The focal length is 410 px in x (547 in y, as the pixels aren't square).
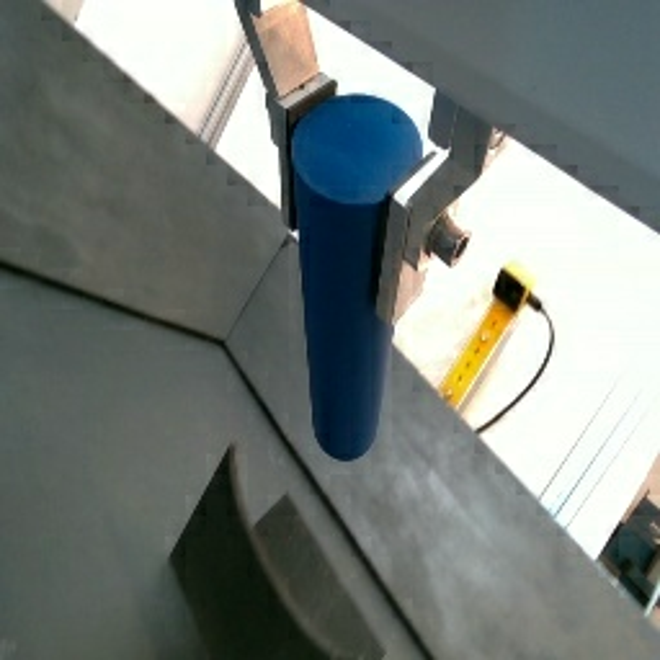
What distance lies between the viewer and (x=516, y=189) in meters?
0.642

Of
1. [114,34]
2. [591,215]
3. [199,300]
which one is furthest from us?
[114,34]

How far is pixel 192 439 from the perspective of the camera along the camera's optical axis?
0.380 metres

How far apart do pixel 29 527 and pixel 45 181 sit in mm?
275

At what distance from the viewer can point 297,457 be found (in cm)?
49.6

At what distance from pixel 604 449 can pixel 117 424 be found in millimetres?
561

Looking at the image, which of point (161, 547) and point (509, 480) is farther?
point (509, 480)

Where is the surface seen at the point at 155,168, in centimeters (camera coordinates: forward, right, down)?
(49.8, -20.6, -15.3)

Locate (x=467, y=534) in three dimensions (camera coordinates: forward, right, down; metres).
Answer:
(0.451, 0.164, 0.170)

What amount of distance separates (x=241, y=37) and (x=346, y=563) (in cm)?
97.0

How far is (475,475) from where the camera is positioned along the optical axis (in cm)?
49.1

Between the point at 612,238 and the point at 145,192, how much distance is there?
63.6 centimetres

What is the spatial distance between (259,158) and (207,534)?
2.712 feet

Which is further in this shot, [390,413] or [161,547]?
[390,413]

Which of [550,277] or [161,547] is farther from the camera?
[550,277]

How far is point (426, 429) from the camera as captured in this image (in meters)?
0.523

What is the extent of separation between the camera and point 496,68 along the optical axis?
68mm

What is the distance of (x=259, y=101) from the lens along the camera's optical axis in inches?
38.90

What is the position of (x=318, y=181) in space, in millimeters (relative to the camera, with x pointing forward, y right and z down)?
(116, -1, -33)

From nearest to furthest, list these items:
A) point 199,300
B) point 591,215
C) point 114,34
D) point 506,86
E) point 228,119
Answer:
point 506,86
point 199,300
point 591,215
point 114,34
point 228,119

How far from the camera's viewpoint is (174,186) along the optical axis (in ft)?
1.706

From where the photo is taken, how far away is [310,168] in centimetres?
11.8

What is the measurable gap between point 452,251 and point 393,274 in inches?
0.67
